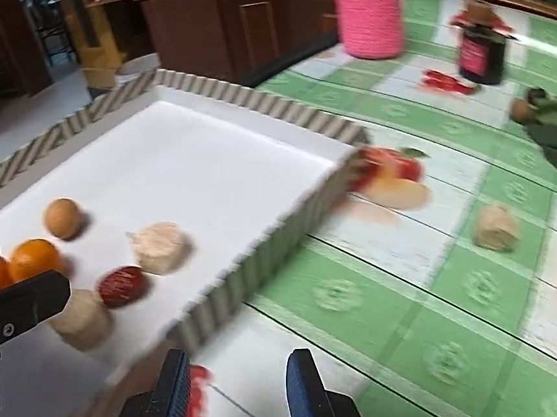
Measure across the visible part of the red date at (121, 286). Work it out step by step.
Real span ≈ 2.7 cm
Edge pixels: (101, 297), (145, 275)
Apparent span = √((145 − 101)² + (297 − 275)²) = 49 px
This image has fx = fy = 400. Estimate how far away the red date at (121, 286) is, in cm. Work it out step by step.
Distance from the camera = focal length × real span ÷ apparent span = 400 × 2.7 ÷ 49 = 22.0 cm
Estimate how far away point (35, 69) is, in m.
3.012
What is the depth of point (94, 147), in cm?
32.9
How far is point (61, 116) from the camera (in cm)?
247.3
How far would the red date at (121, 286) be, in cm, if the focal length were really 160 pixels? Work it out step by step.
Distance from the camera = focal length × real span ÷ apparent span = 160 × 2.7 ÷ 49 = 8.8 cm
